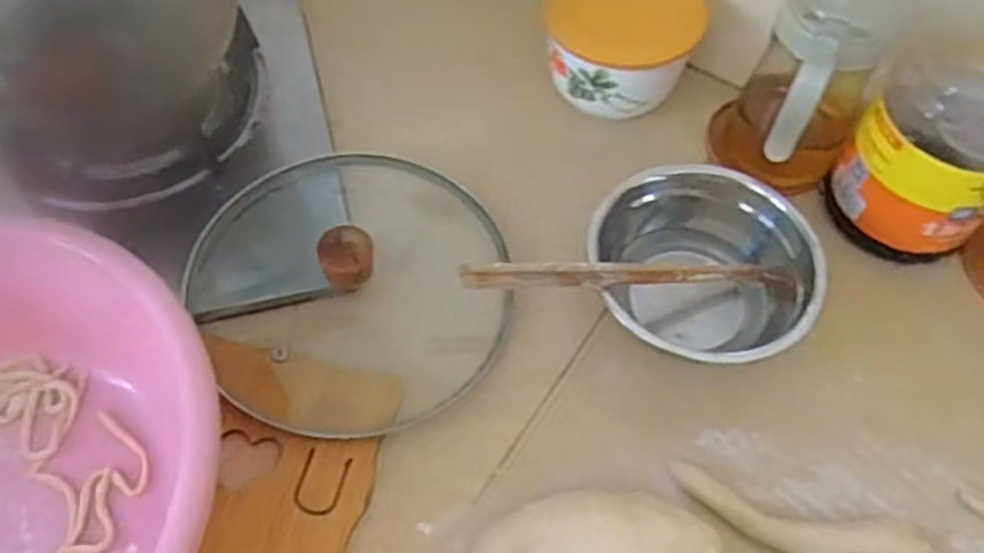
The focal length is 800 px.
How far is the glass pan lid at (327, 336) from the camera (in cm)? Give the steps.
Edge pixels: (181, 294), (512, 296)
True span ≈ 22.5 cm
Apparent span = √((512 − 181)² + (296 − 294)²) = 331 px
Depth = focal length × true span ÷ apparent span = 800 × 22.5 ÷ 331 = 54.4 cm
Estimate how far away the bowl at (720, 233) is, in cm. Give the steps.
Edge pixels: (586, 260), (826, 260)
True span ≈ 16.3 cm
Apparent span = 826 − 586 = 240 px
Depth = focal length × true span ÷ apparent span = 800 × 16.3 ÷ 240 = 54.3 cm
